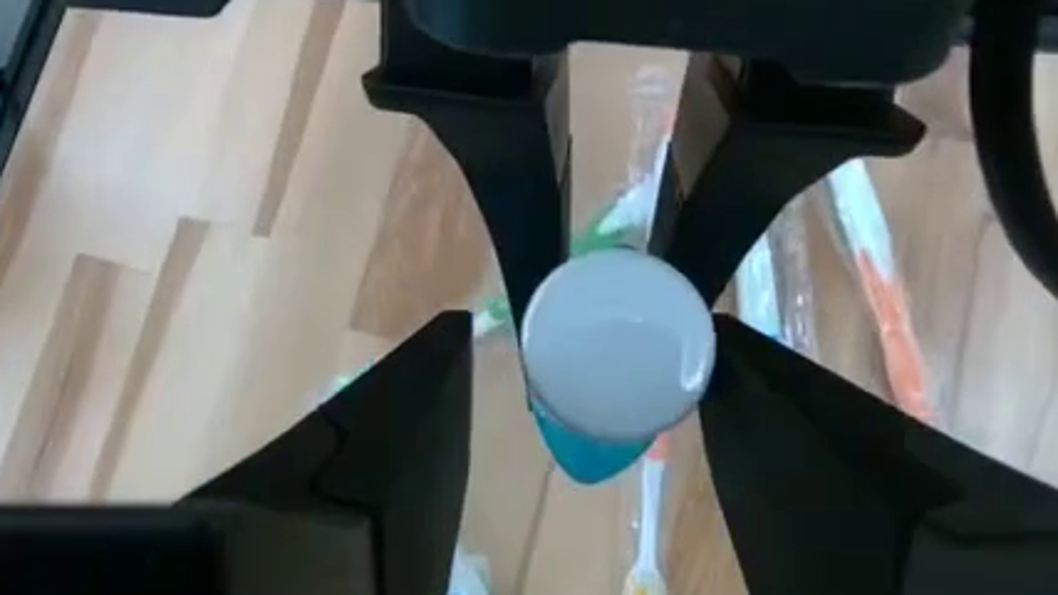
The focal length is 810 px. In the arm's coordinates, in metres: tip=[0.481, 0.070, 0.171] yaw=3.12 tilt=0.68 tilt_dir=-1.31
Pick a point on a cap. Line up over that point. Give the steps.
Cap: at (620, 348)
Spot straight below the gripper: (655, 404)
Gap right in the picture ≈ 0.006 m (as if seen from straight overhead; perspective puts the point's pixel left of the landing spot)
Gap up in the picture ≈ -0.003 m
Picture right, in the arm's axes = (cos(yaw), sin(yaw)) = (cos(3.12), sin(3.12)) = (-1.000, 0.022)
Picture up, in the arm's axes = (-sin(yaw), cos(yaw)) = (-0.022, -1.000)
Move = gap right · picture right + gap up · picture up = 0.006 · (-1.000, 0.022) + (-0.003) · (-0.022, -1.000) = (-0.006, 0.003) m
Target = tip + move = (0.481, 0.070) + (-0.006, 0.003) = (0.475, 0.073) m
Distance to move = √((-0.006)² + 0.003²) = 0.007 m
Already lined up (within 0.02 m)? 0.007 < 0.02, so yes
